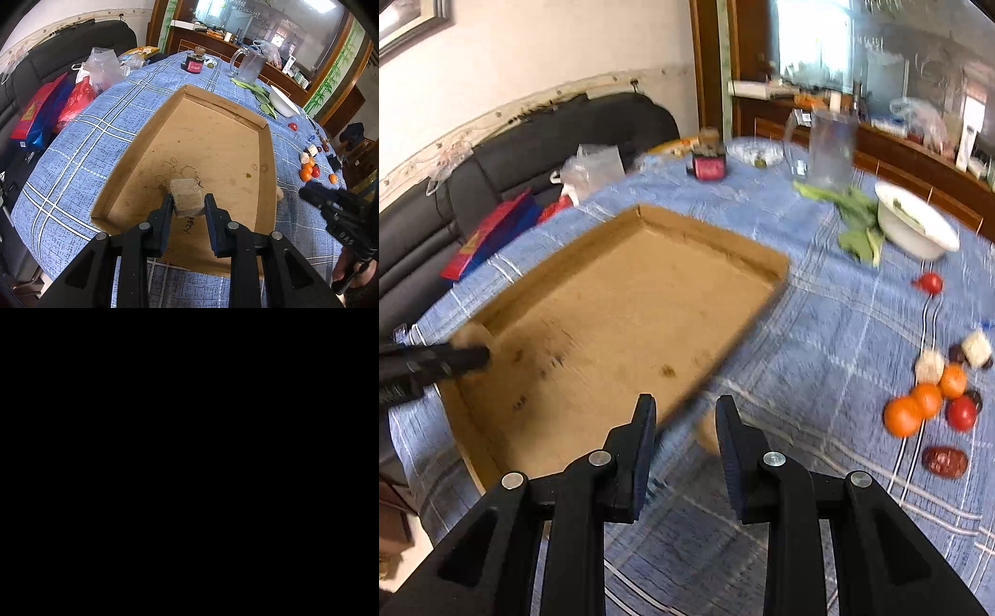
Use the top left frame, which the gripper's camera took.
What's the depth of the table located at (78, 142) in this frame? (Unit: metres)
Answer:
0.175 metres
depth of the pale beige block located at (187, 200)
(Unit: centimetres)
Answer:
10.7 centimetres
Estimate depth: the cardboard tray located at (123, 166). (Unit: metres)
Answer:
0.161 metres
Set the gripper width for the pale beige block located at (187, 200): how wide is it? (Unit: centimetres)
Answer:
2.2 centimetres
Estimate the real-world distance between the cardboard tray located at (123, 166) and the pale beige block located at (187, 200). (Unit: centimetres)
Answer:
9.6 centimetres
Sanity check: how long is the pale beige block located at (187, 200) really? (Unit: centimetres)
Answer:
3.2 centimetres
